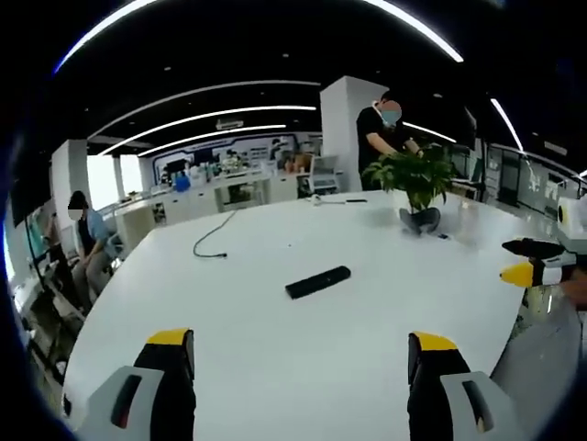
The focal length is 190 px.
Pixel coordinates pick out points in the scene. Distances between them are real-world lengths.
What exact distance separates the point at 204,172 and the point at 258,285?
3116mm

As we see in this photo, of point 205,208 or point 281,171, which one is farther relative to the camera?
point 281,171

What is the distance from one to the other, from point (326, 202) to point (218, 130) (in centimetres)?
468.1

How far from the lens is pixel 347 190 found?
3.04m

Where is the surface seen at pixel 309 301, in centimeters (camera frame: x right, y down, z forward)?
(1.2, 12.9, 36.6)

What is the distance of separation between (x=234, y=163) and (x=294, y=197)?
1819mm

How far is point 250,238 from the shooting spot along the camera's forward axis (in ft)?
2.21

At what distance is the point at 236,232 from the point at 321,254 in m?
0.37

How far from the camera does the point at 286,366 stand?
0.775 feet

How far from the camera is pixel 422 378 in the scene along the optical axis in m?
0.05

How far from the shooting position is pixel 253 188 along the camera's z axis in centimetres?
343.4

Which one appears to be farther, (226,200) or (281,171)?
(226,200)

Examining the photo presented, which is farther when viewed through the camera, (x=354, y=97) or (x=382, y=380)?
(x=354, y=97)

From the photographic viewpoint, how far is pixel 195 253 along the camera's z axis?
0.59 meters

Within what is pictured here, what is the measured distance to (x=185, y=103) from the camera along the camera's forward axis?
2.72 m

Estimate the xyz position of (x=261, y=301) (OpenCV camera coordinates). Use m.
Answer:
(-0.084, 0.133, 0.373)

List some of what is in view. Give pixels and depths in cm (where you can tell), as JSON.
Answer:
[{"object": "big white table", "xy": [275, 341], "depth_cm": 28.1}, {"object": "black cable", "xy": [209, 255]}, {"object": "plant", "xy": [417, 176], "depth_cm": 58.6}, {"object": "slim black remote control", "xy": [317, 282], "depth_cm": 40.6}]

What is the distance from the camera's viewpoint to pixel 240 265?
50.9 cm
